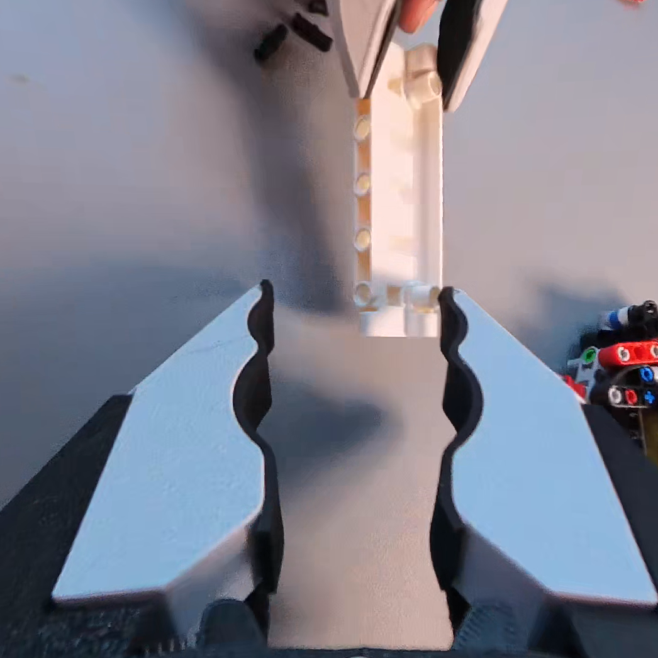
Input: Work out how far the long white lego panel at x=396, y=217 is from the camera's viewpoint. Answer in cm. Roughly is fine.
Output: 15
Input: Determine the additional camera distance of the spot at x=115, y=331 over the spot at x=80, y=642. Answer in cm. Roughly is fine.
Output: 9
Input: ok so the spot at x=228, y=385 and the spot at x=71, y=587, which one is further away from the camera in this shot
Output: spot at x=228, y=385
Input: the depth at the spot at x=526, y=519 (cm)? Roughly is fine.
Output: 7
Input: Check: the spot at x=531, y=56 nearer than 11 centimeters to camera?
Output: No.
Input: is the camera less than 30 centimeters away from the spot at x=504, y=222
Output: Yes.
